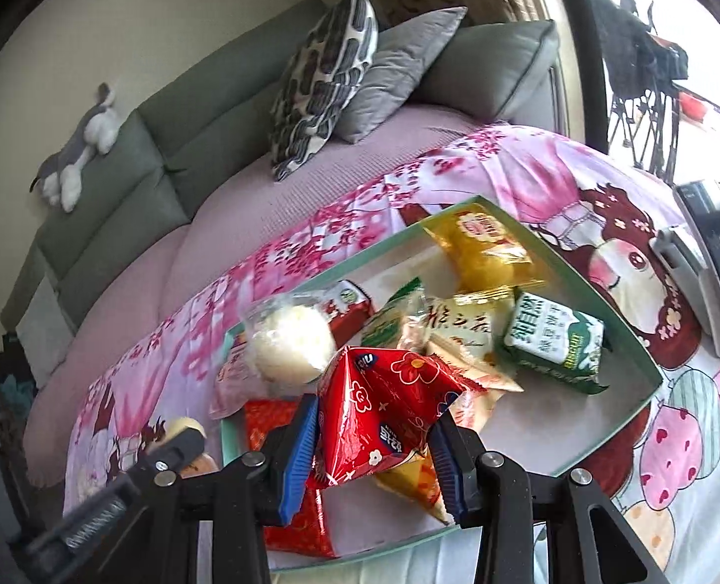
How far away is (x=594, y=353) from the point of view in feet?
0.450

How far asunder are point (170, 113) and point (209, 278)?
830mm

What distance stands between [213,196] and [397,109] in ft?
1.921

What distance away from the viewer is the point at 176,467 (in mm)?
123

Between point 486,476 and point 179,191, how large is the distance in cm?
114.1

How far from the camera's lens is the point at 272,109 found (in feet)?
1.918

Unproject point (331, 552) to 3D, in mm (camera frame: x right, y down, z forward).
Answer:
(-20, 162, 140)

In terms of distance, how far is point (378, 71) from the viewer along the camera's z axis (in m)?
0.491

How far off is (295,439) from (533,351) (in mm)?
138

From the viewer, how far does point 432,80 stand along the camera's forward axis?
1.708 ft

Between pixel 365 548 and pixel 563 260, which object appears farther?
pixel 563 260

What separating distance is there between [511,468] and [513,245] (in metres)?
0.174

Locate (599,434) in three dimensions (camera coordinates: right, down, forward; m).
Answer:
(0.145, 0.083, 0.127)

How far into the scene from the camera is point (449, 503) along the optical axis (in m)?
0.068

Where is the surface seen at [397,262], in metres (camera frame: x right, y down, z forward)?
(0.036, -0.028, 0.294)

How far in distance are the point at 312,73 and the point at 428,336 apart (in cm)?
51.5

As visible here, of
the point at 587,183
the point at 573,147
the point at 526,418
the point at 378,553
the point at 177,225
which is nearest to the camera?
the point at 378,553

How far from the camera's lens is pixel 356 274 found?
0.960ft

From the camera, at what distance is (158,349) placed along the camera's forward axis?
1.321 feet

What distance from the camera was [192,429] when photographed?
0.487ft

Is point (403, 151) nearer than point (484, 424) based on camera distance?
No

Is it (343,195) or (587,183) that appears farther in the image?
(343,195)

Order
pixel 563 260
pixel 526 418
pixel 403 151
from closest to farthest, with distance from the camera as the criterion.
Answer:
pixel 526 418
pixel 563 260
pixel 403 151
